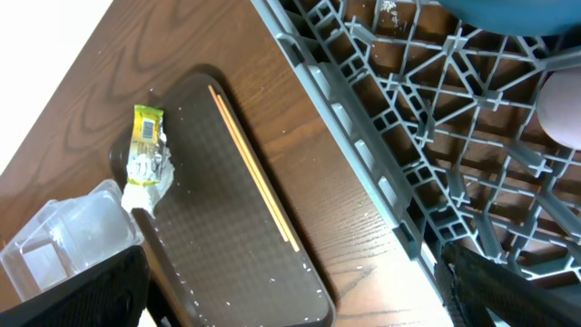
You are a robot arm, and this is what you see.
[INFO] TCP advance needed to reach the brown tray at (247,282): 10.7in.
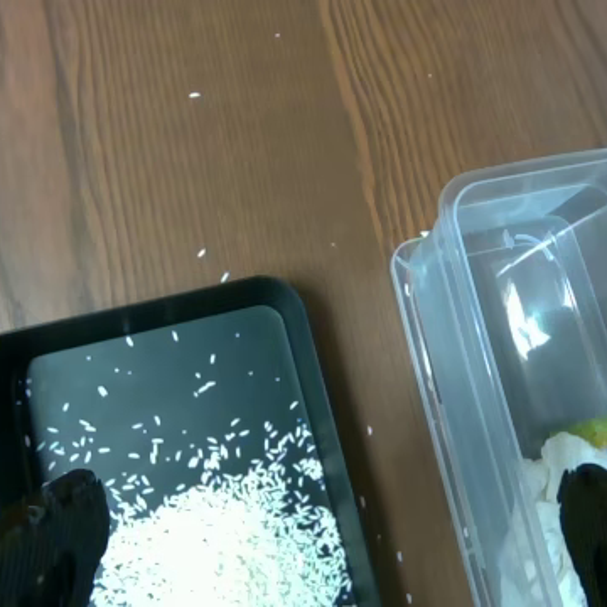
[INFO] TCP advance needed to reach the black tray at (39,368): 8.0in.
